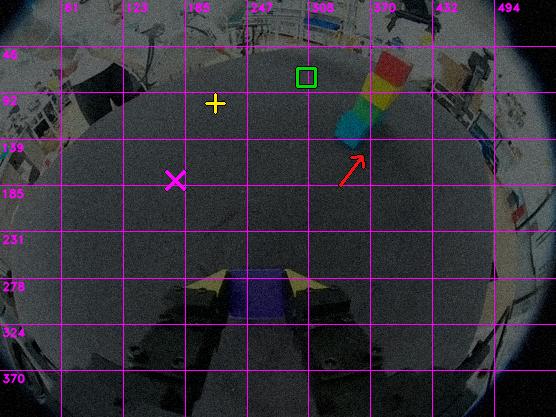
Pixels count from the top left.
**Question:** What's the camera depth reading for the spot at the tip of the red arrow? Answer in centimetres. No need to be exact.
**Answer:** The depth is 20 cm.

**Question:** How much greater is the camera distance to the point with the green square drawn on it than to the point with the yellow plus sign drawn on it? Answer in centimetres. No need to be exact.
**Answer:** By about 7 cm.

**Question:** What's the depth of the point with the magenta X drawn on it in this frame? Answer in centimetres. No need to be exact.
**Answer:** 16 cm, roughly.

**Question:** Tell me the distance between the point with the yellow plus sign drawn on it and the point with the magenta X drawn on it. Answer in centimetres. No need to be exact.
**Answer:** ~14 cm

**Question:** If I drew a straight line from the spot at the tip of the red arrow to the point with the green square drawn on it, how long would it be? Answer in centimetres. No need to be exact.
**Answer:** 21 cm

